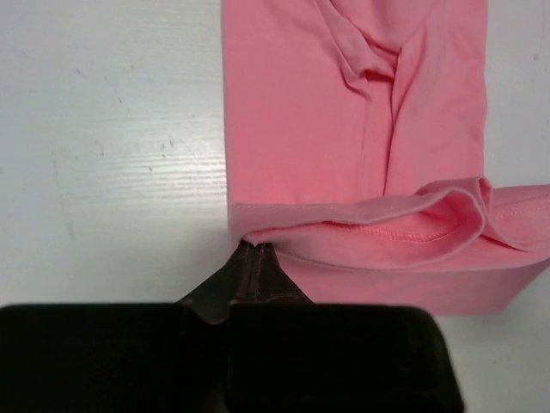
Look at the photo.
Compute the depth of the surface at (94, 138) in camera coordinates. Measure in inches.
9.5
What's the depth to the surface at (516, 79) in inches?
11.8
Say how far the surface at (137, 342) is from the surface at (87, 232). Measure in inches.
9.4
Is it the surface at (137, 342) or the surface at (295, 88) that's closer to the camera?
surface at (137, 342)
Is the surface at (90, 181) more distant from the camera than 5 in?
Yes
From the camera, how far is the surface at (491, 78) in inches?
11.6
